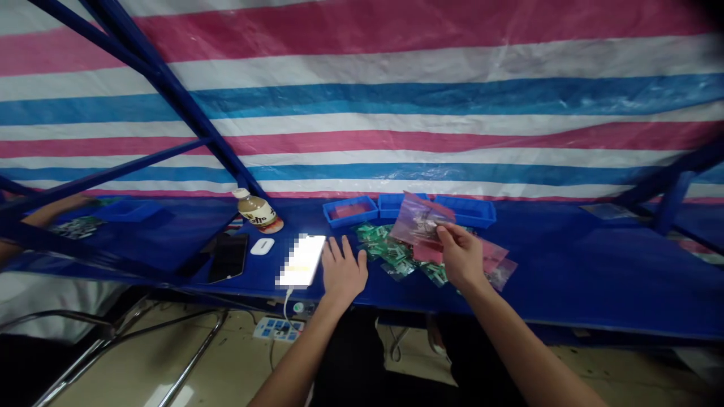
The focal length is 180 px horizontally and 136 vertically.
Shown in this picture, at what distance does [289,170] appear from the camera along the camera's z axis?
592 mm

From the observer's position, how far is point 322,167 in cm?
58.9

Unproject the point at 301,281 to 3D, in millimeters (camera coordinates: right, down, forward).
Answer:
(-121, 206, 361)

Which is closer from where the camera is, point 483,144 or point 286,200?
point 483,144

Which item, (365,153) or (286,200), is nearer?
(365,153)

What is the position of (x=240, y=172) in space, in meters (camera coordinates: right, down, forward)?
(-0.378, -0.132, 0.557)

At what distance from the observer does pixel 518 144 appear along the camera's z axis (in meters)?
0.453

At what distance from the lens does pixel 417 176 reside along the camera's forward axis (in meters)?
0.593

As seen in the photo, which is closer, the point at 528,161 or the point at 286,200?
the point at 528,161

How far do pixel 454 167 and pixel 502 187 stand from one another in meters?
0.169

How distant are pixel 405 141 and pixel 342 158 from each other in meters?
0.200

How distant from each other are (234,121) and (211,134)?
0.247 ft

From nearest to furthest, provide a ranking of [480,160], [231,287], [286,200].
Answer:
[231,287], [480,160], [286,200]

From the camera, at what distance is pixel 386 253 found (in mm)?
423

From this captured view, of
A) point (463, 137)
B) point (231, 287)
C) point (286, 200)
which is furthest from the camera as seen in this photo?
point (286, 200)

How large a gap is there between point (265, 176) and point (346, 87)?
0.419 metres

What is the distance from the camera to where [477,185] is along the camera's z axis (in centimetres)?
56.9

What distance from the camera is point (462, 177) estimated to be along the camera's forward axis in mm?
569

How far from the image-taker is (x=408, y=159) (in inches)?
22.24

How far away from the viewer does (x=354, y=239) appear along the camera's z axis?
1.533ft

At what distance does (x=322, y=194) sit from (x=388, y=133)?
344mm

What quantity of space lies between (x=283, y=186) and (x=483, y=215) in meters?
0.649

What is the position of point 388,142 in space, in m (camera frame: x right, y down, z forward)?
(0.081, -0.237, 0.513)
